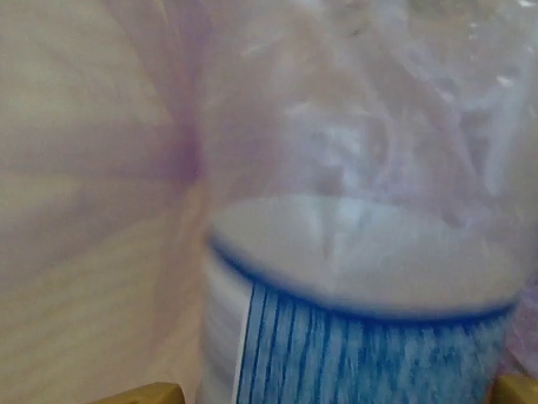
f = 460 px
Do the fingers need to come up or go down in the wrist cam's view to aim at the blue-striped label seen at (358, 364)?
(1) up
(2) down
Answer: (1)
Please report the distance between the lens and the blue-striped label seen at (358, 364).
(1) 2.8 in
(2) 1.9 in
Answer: (1)
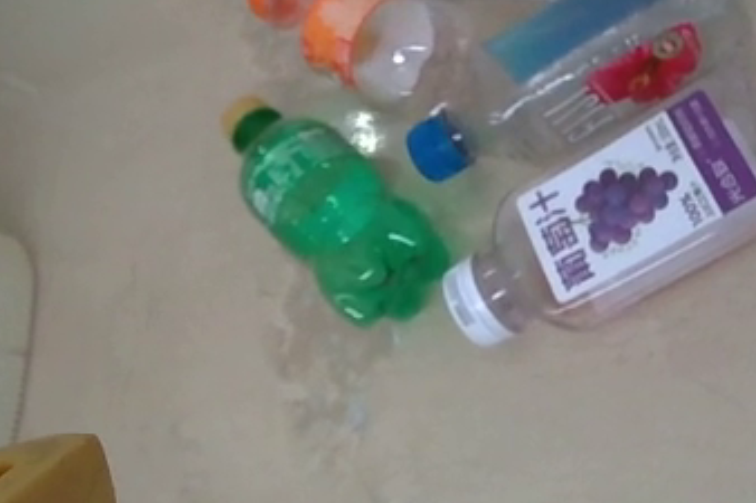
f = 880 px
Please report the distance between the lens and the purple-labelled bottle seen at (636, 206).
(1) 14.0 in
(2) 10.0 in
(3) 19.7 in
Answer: (1)
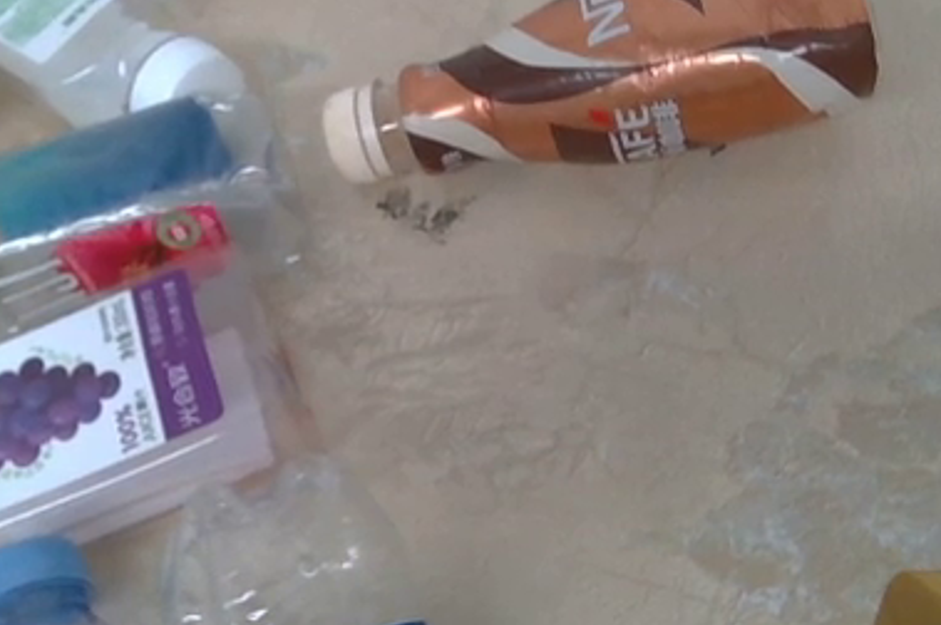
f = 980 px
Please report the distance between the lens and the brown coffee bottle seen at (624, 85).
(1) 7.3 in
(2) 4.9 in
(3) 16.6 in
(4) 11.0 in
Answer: (4)
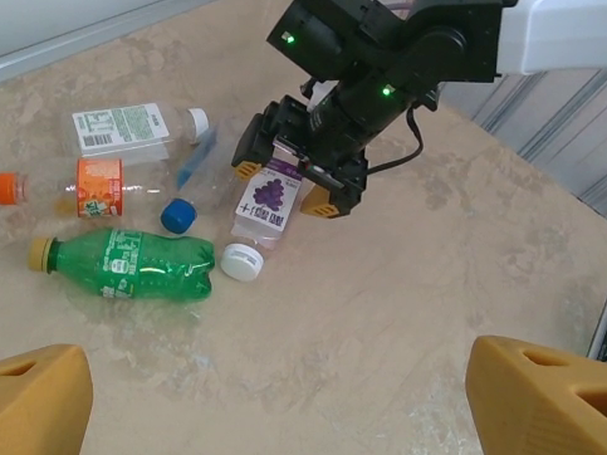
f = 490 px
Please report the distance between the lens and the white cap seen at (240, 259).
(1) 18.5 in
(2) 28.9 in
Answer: (1)
